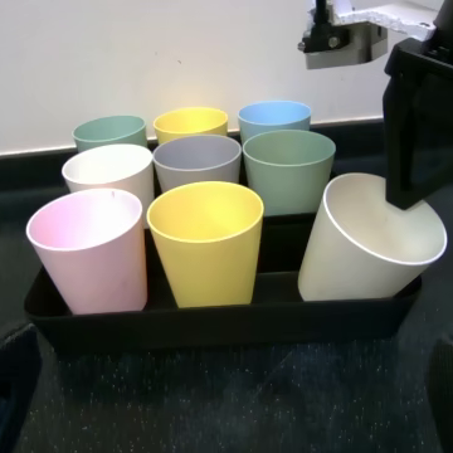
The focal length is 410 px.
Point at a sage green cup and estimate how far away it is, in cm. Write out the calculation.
Pixel: (277, 178)
Opposite edges: (246, 175), (332, 168)
Size in pixels = √((332 − 246)² + (175 − 168)²) = 86 px
Physical size ≈ 6.9 cm
Distance from the camera = focal length × physical size ÷ size in pixels = 410 × 6.9 ÷ 86 = 32.9 cm
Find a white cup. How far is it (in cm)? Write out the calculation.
Pixel: (403, 246)
Opposite edges: (311, 237), (446, 237)
Size in pixels = 446 − 311 = 135 px
Physical size ≈ 7.9 cm
Distance from the camera = focal length × physical size ÷ size in pixels = 410 × 7.9 ÷ 135 = 24.0 cm
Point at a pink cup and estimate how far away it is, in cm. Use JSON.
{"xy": [84, 228], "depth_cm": 31.2}
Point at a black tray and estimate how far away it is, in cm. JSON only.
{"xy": [279, 318], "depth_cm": 26.4}
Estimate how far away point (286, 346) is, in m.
0.277
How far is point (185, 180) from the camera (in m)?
0.335
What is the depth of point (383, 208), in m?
0.271
